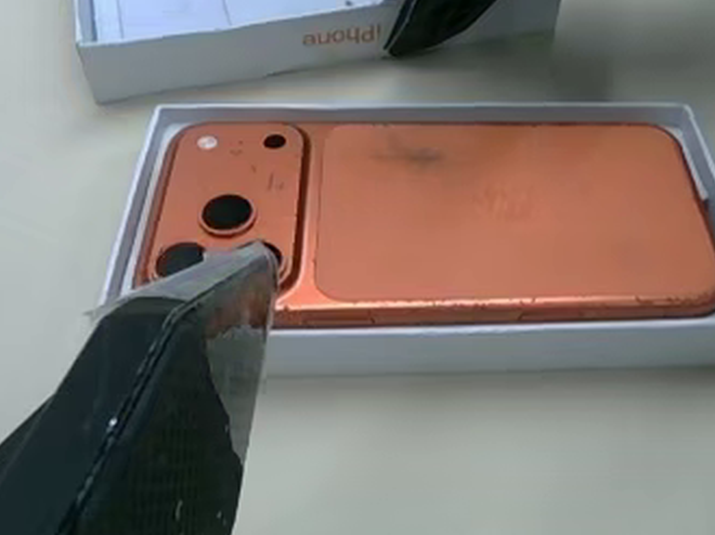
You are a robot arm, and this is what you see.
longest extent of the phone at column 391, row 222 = 16.1 centimeters.
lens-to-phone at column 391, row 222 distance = 24.3 centimeters.
